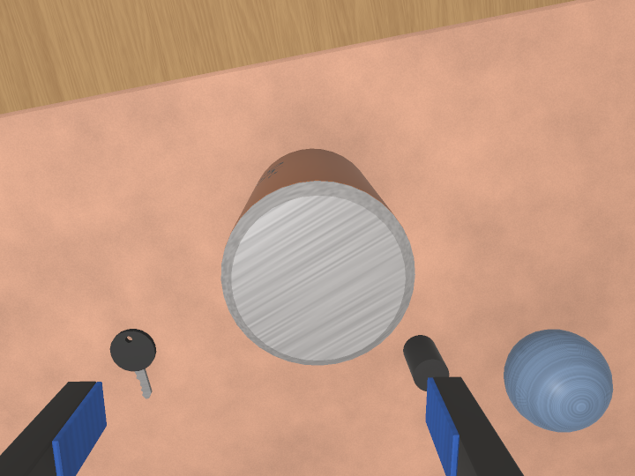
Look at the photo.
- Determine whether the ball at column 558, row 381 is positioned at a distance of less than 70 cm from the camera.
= yes
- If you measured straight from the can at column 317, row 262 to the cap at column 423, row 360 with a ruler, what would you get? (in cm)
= 13.8
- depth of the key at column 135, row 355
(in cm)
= 31.2
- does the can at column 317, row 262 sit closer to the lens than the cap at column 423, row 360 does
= yes
